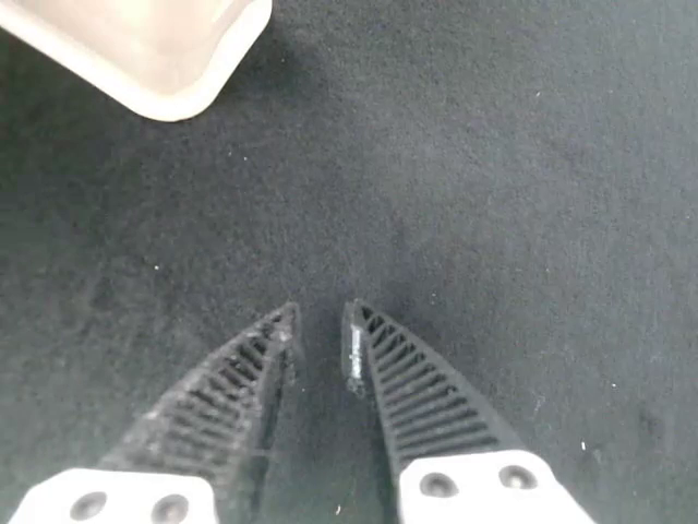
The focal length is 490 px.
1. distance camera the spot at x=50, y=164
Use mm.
Around 148 millimetres.
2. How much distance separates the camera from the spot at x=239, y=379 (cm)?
10.5 centimetres.
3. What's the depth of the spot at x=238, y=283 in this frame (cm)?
I'd say 16.1 centimetres.
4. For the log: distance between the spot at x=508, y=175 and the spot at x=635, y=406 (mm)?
Close to 114 millimetres.
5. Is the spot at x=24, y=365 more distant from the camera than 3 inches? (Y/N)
Y
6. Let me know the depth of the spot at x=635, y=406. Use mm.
214 millimetres or so.
